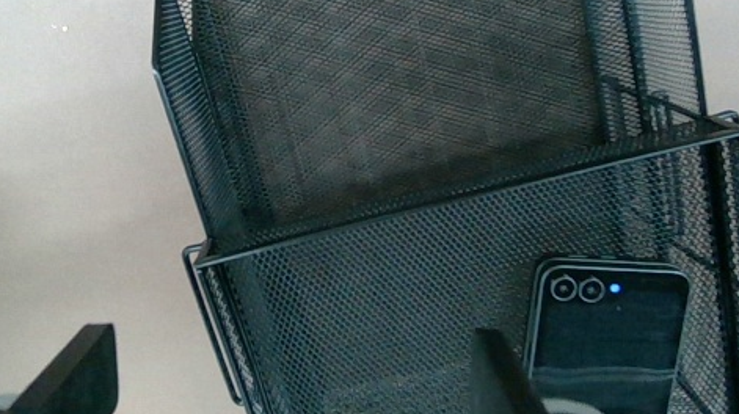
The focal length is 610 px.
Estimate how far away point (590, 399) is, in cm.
29.7
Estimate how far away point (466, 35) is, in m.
0.40
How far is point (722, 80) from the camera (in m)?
0.41
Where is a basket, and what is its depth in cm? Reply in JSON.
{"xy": [430, 58], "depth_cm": 40.1}
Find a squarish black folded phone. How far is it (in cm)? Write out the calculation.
Location: (611, 337)
Endpoints: (529, 328), (680, 347)
Size in pixels = √((680 - 529)² + (347 - 328)²) = 152 px
Real size ≈ 7.2 cm
Distance from the camera = focal length × real size / size in pixels = 610 × 7.2 / 152 = 28.9 cm
